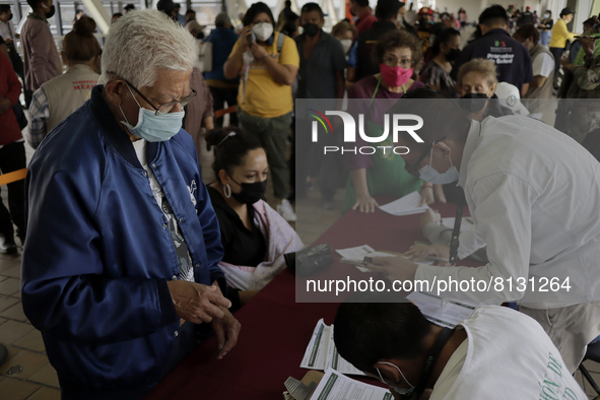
The person wearing black face mask at 247,214 to the white face mask at 153,124, how far? Round it. Reply in plain English. -> The distance of the person wearing black face mask at 247,214 from the white face mask at 153,124 is about 1.1 m.
Could you estimate how far the eyeglasses at 161,107 is from the camera? Round it. Reply in plain English. -> The camera is separated from the eyeglasses at 161,107 by 1.7 m.
Quick one: the person bending over table at 383,87 or the printed document at 325,352, which is farther out from the camera? Reply in plain English. -> Comparing the printed document at 325,352 with the person bending over table at 383,87, the object at greater depth is the person bending over table.
So how far is the eyeglasses at 161,107 from the person bending over table at 383,87? Round it. Reply in plain English. -> Measured point to point, the eyeglasses at 161,107 and the person bending over table at 383,87 are 1.8 m apart.
Let me know the depth of the spot at pixel 542,164. Round it. Reply in plain English. -> From the lens, the spot at pixel 542,164 is about 1.7 m away.
Tell me which of the white face mask at 153,124 and the person wearing black face mask at 247,214 sits nearer to the lens. Reply in plain English. -> Between the white face mask at 153,124 and the person wearing black face mask at 247,214, the one closer to the camera is the white face mask.
If I'm looking through this camera, how far away is the spot at pixel 416,134? Round it. Reply in plain English. -> The camera sees the spot at pixel 416,134 at a depth of 1.9 m.
Please tell me the depth of the spot at pixel 558,244 as seen from the camera. Round it. Reply in plain English. -> The estimated depth of the spot at pixel 558,244 from the camera is 1.8 m.
